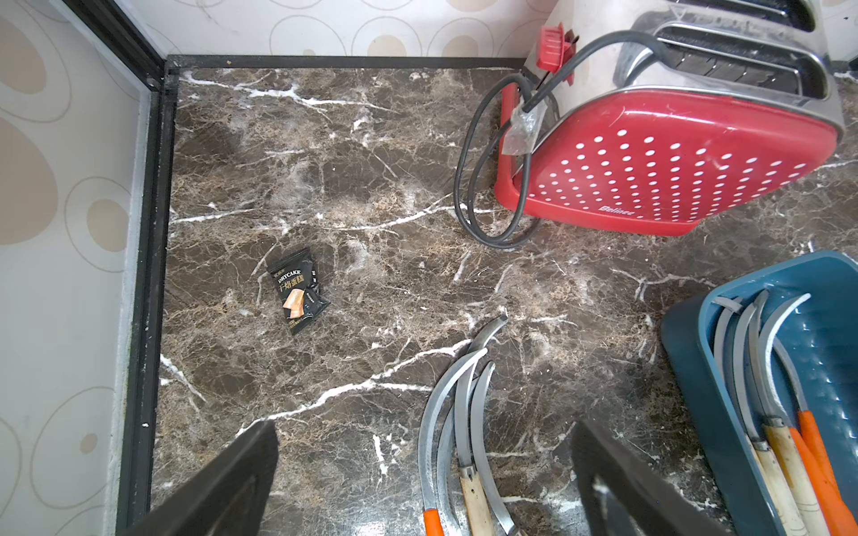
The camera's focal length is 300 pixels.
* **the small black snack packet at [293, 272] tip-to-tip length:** 7.7 centimetres
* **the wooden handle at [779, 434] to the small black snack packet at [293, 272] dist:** 59.5 centimetres
